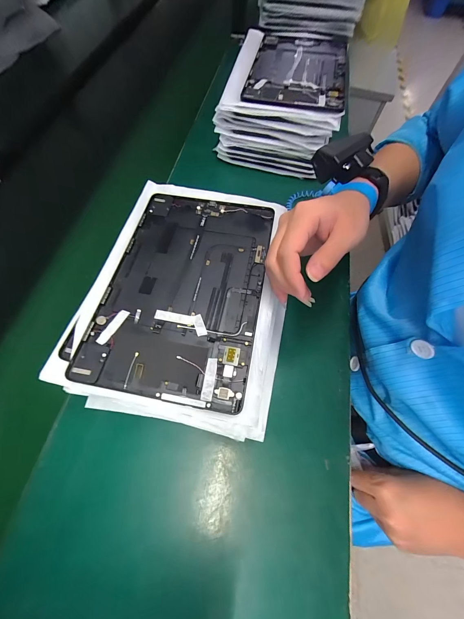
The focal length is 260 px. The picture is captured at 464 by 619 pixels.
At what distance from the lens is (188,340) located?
262mm

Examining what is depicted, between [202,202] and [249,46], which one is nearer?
[202,202]

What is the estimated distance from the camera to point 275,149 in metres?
0.477

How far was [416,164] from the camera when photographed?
0.321 meters

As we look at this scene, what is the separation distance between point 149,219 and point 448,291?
32.9 cm

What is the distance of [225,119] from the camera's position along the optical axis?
452mm

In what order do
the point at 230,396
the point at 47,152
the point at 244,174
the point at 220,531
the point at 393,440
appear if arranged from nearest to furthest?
1. the point at 230,396
2. the point at 220,531
3. the point at 393,440
4. the point at 244,174
5. the point at 47,152

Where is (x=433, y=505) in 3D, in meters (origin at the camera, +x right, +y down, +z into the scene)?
(0.200, 0.195, 0.259)

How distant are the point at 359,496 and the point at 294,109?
1.818 feet

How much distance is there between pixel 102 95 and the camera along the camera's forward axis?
34.94 inches

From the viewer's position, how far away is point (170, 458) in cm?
31.2

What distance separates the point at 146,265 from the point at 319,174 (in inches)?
8.73

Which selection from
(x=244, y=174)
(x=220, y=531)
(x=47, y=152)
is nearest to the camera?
(x=220, y=531)

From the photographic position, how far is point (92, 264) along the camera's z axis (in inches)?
29.72

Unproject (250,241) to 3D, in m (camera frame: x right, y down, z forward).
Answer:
(0.023, -0.083, 0.320)

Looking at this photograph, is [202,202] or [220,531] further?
[202,202]

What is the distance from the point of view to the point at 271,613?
245 mm

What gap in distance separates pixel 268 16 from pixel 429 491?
1.241m

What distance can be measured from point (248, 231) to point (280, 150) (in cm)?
25.4

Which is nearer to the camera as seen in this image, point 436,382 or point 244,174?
point 436,382

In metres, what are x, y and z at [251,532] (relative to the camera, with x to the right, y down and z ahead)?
(0.020, 0.230, 0.269)

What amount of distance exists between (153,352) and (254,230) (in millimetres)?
191

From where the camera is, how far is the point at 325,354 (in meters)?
0.350
